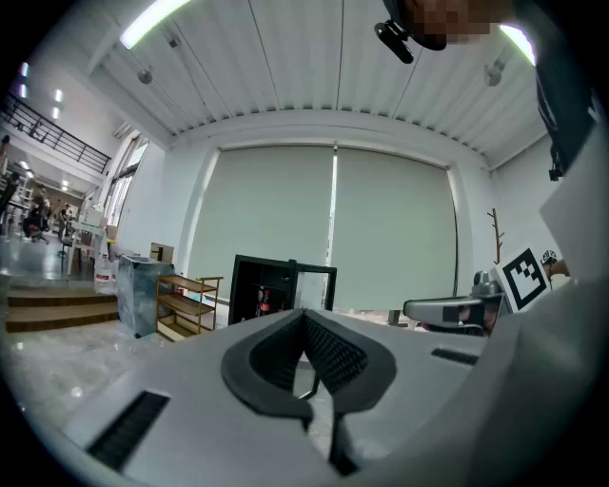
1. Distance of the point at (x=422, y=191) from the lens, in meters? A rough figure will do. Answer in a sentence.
Along the camera's viewing axis, the point at (x=422, y=191) is 1.5 m out.
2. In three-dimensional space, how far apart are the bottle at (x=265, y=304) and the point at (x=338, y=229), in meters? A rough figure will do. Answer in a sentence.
The direct distance between the bottle at (x=265, y=304) and the point at (x=338, y=229) works out to 1.1 m.
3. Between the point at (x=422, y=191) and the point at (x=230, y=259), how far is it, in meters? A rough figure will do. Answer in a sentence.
The estimated distance from the point at (x=422, y=191) to the point at (x=230, y=259) is 2.6 m.
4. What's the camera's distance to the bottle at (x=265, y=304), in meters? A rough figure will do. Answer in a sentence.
Seen from the camera, the bottle at (x=265, y=304) lies at a depth of 0.9 m.
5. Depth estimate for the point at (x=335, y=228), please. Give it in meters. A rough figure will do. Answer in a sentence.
From the lens, the point at (x=335, y=228) is about 1.6 m away.
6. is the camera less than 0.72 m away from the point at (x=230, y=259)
no
